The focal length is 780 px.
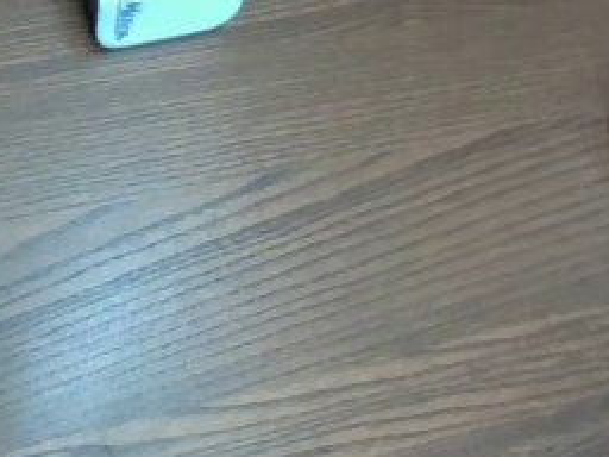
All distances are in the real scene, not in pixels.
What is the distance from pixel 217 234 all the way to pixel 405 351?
128 millimetres

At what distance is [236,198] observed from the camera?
45.4 cm

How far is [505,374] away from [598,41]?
0.24 meters

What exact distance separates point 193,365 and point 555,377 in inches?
8.69

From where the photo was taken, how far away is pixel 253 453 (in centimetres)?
41.9

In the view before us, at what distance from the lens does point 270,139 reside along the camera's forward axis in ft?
1.54

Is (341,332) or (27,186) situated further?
(341,332)

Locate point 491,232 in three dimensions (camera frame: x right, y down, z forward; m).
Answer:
(0.109, 0.003, 0.509)

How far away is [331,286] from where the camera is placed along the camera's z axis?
461 millimetres

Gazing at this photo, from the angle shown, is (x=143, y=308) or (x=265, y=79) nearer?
(x=143, y=308)

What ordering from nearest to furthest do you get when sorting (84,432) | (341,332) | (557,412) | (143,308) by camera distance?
(84,432), (143,308), (341,332), (557,412)

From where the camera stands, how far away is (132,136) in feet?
1.45

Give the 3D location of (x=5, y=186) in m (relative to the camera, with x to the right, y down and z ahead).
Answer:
(-0.164, -0.024, 0.406)

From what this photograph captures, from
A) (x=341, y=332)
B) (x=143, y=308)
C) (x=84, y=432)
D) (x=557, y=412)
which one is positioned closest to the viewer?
(x=84, y=432)

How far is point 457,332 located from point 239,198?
0.15m

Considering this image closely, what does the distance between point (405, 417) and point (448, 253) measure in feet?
0.34

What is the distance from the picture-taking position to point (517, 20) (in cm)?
55.7

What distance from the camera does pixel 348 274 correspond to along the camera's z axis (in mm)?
467

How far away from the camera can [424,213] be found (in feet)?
1.62

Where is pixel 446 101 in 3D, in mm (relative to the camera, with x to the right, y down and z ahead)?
(84, -79, 521)

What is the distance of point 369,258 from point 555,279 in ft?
0.40

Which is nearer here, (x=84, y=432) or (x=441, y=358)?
(x=84, y=432)

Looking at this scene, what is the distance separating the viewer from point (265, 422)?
426 millimetres
